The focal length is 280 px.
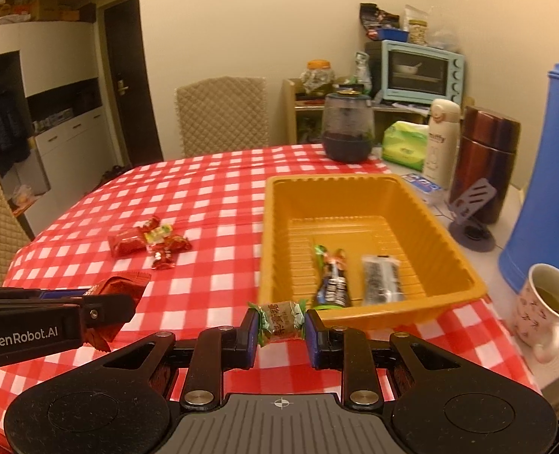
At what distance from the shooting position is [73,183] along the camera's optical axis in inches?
82.92

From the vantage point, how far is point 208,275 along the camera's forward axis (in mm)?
351

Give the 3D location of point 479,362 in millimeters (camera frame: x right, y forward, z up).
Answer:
(205, 208, -133)

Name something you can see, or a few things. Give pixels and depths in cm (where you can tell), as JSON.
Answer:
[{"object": "small green-wrapped candy", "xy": [279, 320], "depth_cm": 13.5}, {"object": "dark wrapped bar", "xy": [333, 278], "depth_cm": 29.9}, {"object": "tabletop", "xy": [206, 184], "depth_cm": 59.0}, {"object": "cup", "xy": [548, 308]}, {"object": "yellow tray", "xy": [372, 213], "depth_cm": 43.9}]

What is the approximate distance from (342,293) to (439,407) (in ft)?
0.798

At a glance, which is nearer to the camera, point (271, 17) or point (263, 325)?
point (263, 325)

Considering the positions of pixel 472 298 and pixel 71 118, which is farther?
pixel 71 118

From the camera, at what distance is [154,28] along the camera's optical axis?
1.142m

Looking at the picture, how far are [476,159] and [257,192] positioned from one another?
0.409 metres

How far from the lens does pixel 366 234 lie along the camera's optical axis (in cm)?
40.2

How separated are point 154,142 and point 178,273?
10.243ft

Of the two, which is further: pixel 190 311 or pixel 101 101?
pixel 101 101

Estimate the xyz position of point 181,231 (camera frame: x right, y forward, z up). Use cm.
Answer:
(-16.0, 44.1, -0.6)

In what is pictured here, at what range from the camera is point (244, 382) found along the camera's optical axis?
22.5 cm

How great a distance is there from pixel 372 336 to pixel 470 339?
0.377ft

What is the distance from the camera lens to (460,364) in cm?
6.0

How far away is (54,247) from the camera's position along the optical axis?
0.430 m

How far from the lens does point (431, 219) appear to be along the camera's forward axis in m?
0.314
